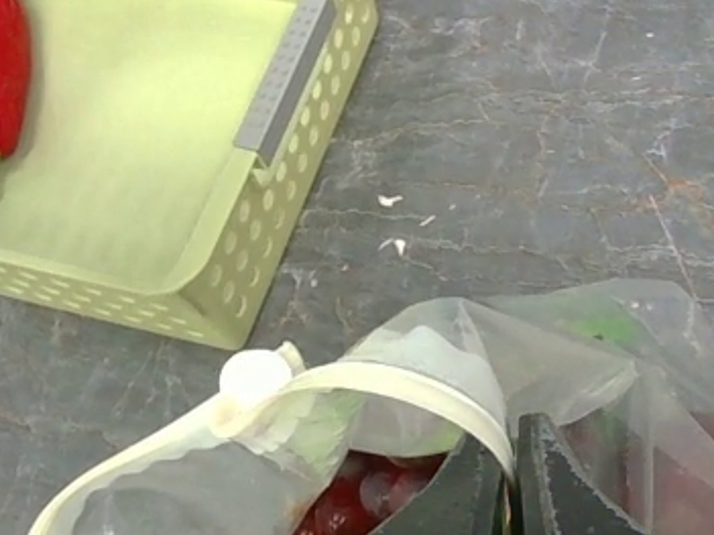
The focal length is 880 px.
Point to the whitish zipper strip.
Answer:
(365, 381)

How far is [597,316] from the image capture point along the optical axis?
0.363 m

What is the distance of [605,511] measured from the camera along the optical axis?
9.4cm

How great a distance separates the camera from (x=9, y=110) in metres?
0.474

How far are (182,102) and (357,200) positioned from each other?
11.1 centimetres

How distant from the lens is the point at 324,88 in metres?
0.414

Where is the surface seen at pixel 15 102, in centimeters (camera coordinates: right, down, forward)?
(-16.4, -8.0, 47.9)

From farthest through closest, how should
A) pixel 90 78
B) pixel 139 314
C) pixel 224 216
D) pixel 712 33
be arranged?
pixel 90 78, pixel 712 33, pixel 139 314, pixel 224 216

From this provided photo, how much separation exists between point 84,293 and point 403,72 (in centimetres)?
18.6

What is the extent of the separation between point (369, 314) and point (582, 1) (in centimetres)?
19.8

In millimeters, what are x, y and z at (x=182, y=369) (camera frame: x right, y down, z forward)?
(-74, 46, 406)

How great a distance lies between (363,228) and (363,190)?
21mm

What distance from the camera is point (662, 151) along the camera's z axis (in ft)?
1.299

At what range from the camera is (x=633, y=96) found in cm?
41.3

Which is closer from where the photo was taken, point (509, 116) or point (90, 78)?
point (509, 116)

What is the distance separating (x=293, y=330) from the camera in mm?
401

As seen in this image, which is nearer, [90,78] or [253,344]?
[253,344]

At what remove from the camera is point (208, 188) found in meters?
0.444
